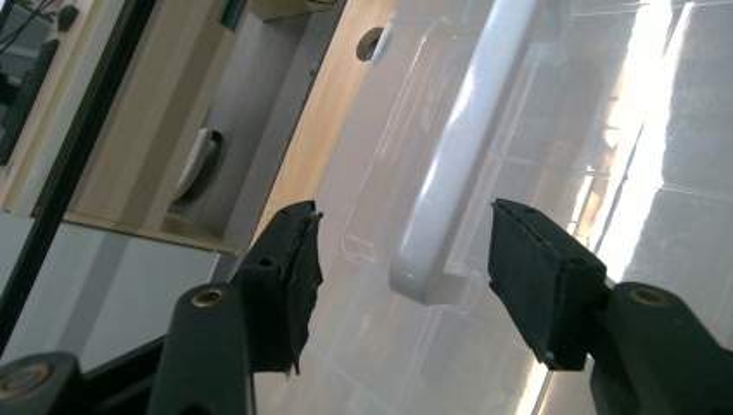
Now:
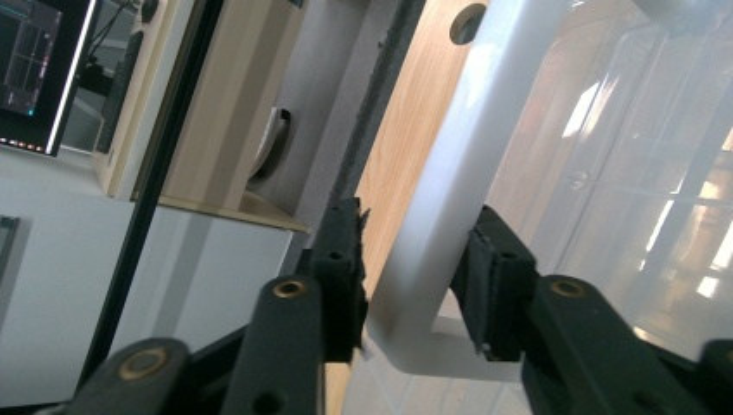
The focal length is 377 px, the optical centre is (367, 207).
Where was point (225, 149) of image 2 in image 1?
[147, 166]
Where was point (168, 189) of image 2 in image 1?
[78, 205]
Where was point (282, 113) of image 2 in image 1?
[213, 134]
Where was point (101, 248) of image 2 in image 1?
out of view
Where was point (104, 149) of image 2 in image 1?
[2, 161]
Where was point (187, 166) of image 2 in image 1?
[103, 182]
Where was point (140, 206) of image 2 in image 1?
[40, 223]
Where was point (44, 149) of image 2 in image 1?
out of view
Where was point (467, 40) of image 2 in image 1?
[369, 60]
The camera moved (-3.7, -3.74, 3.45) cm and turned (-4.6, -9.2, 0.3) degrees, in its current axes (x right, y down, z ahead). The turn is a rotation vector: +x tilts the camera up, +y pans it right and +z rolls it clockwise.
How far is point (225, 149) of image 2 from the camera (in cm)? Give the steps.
Same point in image 1: (147, 166)
Lens distortion: small
Corrected for the turn = (147, 166) rotated by (4.6, 9.2, -0.3) degrees = (220, 140)
Parallax in y = 140 - 149 = -9 px, too small to triangulate
Estimated depth ≈ 132.5 cm
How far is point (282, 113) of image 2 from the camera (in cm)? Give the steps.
Same point in image 1: (213, 134)
Lens distortion: small
Corrected for the turn = (213, 134) rotated by (4.6, 9.2, -0.3) degrees = (277, 107)
Parallax in y = 107 - 113 = -6 px, too small to triangulate
Estimated depth ≈ 191.8 cm
